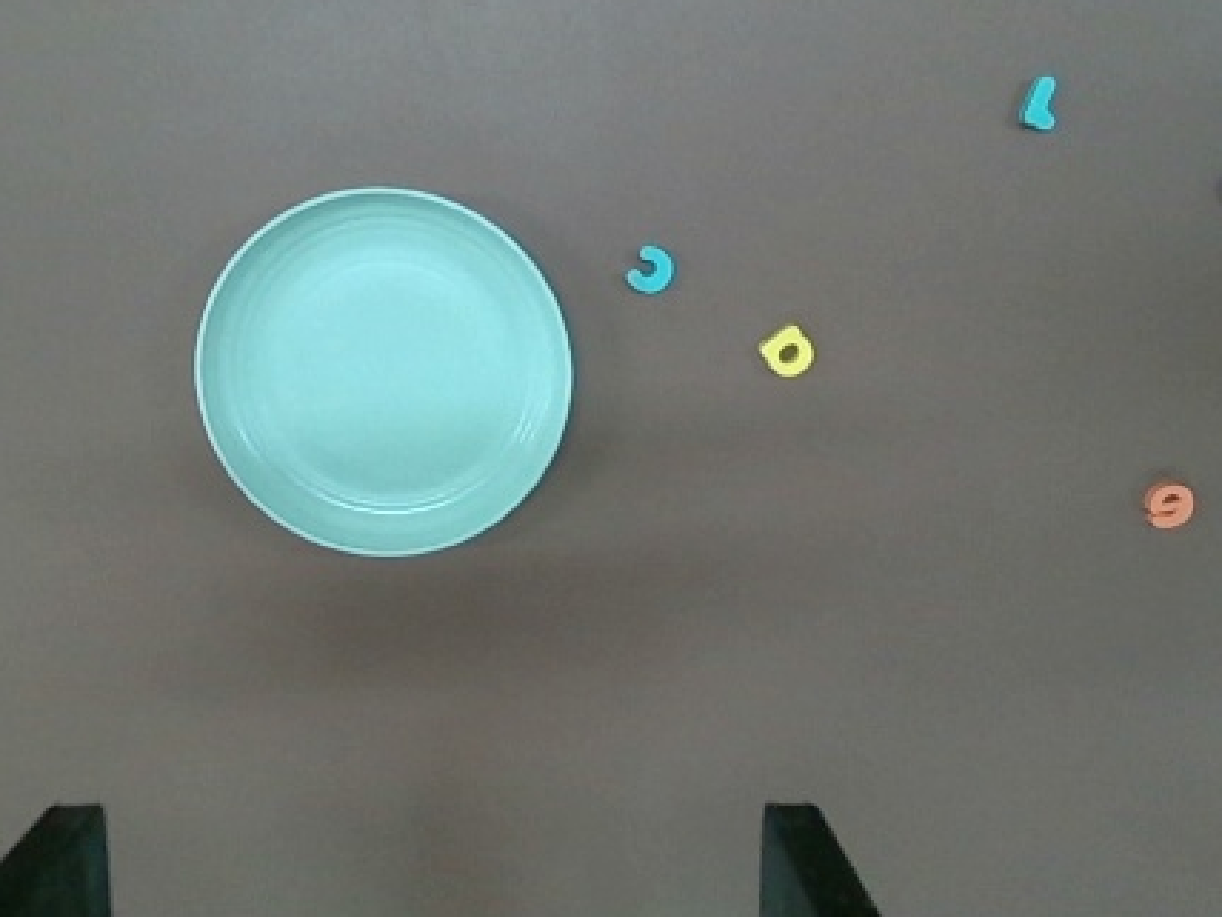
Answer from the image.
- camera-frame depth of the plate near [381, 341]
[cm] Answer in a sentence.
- The plate near [381, 341] is at a depth of 60 centimetres.
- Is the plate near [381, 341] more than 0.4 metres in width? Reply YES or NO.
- NO
